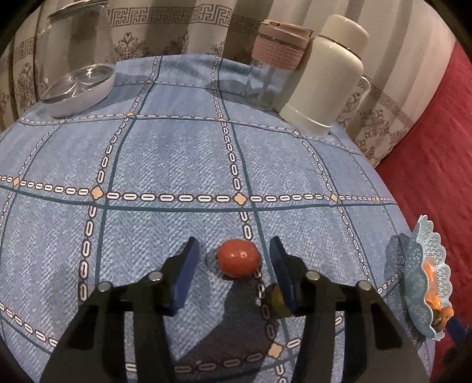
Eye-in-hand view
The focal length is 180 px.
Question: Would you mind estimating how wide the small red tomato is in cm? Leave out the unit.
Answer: 2.9

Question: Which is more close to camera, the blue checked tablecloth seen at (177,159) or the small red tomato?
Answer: small red tomato

